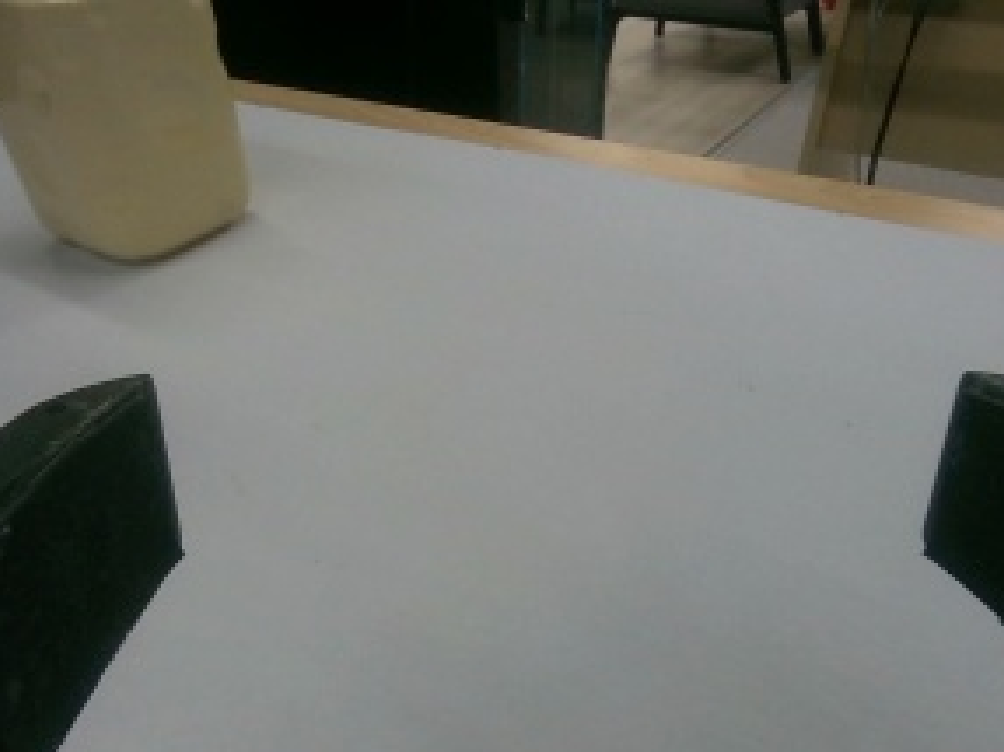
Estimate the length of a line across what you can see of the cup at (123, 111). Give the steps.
Physical span: about 9.9 cm
Edge pixels: (5, 142), (229, 84)
Apparent span = sqrt((229 - 5)^2 + (142 - 84)^2) = 231 px
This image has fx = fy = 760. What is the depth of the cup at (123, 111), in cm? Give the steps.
Distance from the camera = focal length * physical span / apparent span = 760 * 9.9 / 231 = 32.6 cm
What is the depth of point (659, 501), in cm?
22.3
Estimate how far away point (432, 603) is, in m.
0.197
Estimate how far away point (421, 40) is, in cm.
146.2
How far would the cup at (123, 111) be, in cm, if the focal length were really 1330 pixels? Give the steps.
Distance from the camera = focal length * physical span / apparent span = 1330 * 9.9 / 231 = 57.0 cm
